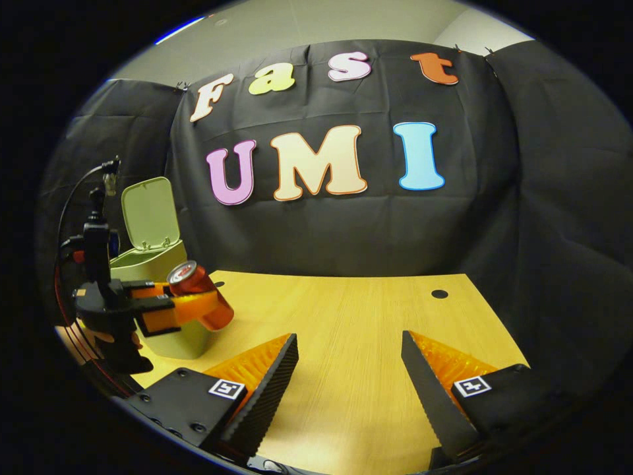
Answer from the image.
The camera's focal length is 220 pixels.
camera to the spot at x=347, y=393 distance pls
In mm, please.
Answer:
The spot at x=347, y=393 is at a depth of 273 millimetres.
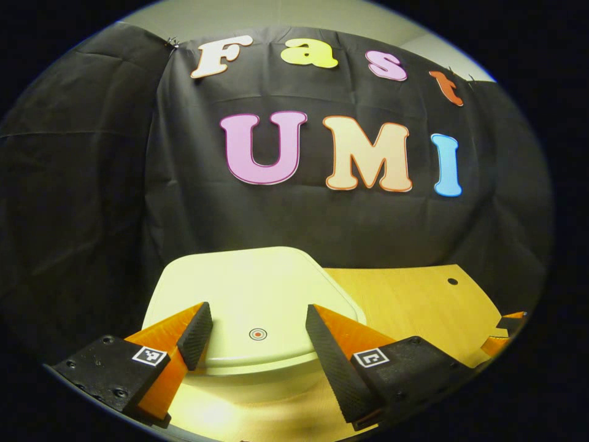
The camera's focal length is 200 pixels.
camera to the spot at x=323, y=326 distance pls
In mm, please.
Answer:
The spot at x=323, y=326 is at a depth of 116 millimetres.
